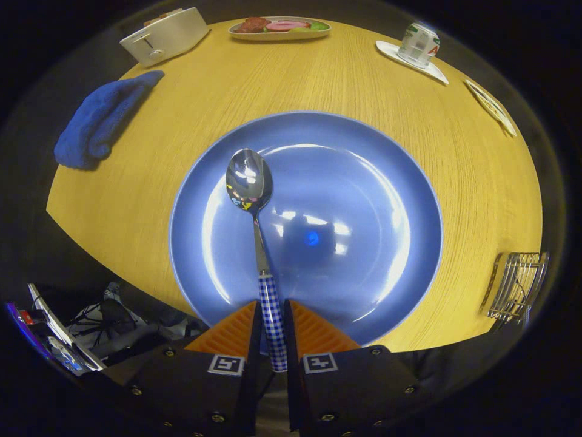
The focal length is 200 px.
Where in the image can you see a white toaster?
(165, 36)

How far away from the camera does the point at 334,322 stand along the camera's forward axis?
0.130 m

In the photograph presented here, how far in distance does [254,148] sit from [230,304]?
0.143 m

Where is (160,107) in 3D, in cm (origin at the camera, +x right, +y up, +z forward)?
(-17.2, 17.6, 17.6)

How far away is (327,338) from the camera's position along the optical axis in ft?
0.264

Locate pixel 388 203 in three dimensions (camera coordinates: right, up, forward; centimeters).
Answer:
(7.7, 1.4, 14.1)

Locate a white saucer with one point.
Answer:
[434, 73]

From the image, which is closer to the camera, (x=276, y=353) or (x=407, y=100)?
(x=276, y=353)

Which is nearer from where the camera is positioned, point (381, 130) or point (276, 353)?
point (276, 353)

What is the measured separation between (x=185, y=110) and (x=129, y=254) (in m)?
0.205

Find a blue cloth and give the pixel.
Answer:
(100,118)

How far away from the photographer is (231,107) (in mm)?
168

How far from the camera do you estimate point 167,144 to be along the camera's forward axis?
6.63 inches

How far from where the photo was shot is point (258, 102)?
0.548 feet

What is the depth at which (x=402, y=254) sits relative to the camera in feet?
0.443

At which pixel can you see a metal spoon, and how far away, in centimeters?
[253, 200], 13.9 centimeters

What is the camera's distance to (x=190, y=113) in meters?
0.171

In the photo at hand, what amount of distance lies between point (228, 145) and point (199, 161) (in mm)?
26

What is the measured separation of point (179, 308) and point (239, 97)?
0.262 m

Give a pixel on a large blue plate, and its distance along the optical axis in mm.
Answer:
(378, 181), 143 mm

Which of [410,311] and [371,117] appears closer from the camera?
[410,311]

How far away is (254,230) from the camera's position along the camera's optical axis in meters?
0.139

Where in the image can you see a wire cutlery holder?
(518, 285)
